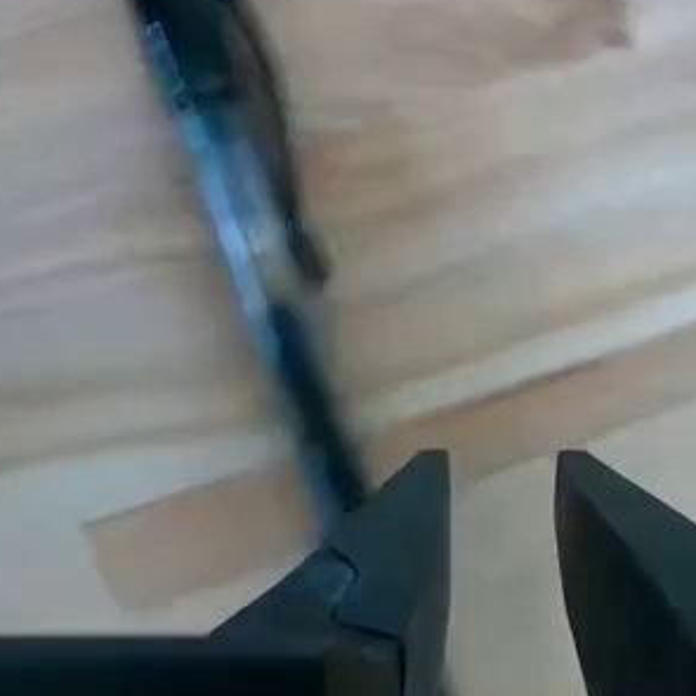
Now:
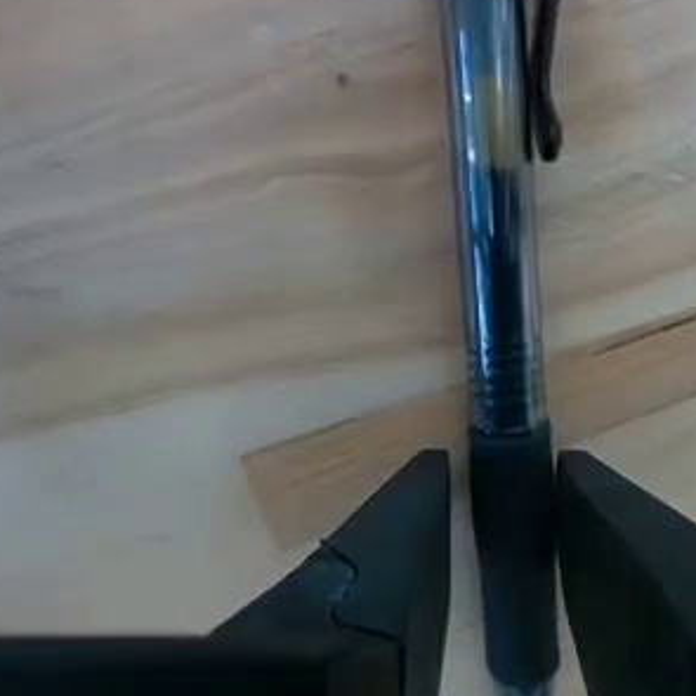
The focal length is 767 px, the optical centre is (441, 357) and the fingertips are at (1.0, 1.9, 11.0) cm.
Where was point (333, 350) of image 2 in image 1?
[167, 426]
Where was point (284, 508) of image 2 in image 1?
[126, 575]
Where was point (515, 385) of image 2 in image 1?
[335, 461]
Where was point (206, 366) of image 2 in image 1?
[48, 440]
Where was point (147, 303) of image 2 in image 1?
out of view
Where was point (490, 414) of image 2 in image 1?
[316, 487]
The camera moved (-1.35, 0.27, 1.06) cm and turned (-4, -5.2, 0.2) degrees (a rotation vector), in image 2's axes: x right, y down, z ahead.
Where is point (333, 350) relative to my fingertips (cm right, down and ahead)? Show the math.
Match in image 1: (167, 426)
Lens distortion: small
Without the rotation = (167, 426) rotated by (4, 5.2, -0.2) degrees = (244, 372)
Parallax in x = 244 - 333 = -89 px
Pixels from centre = 244 - 441 = -197 px
Depth = (focal length · move right - pixels from centre · move ahead) / parallax = (767 · (-1.35) - (-197) · 1.06) / (-89) = (-1035.45 - (-208.82)) / (-89) = -826.63 / (-89) = 9.3 cm
Right of the camera = (x - centre x) · depth / focal length = (333 - 441) · 9.3 / 767 = -1.3 cm
Down from the camera = (y - centre y) · depth / focal length = (350 - 357) · 9.3 / 767 = -0.1 cm
Offset = (right, down, depth) - fingertips = (-1.3, -0.1, 9.3) - (1.0, 1.9, 11.0) = (-2.3, -2.0, -1.7) cm
Between the fingers? no
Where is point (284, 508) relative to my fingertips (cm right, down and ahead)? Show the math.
Match in image 1: (126, 575)
Lens distortion: small
Without the rotation = (126, 575) rotated by (4, 5.2, -0.2) degrees = (210, 513)
Parallax in x = 210 - 284 = -74 px
Pixels from centre = 210 - 441 = -231 px
Depth = (focal length · move right - pixels from centre · move ahead) / parallax = (767 · (-1.35) - (-231) · 1.06) / (-74) = (-1035.45 - (-244.86)) / (-74) = -790.59 / (-74) = 10.7 cm
Right of the camera = (x - centre x) · depth / focal length = (284 - 441) · 10.7 / 767 = -2.2 cm
Down from the camera = (y - centre y) · depth / focal length = (508 - 357) · 10.7 / 767 = 2.1 cm
Offset = (right, down, depth) - fingertips = (-2.2, 2.1, 10.7) - (1.0, 1.9, 11.0) = (-3.2, 0.2, -0.3) cm
Between the fingers? maybe
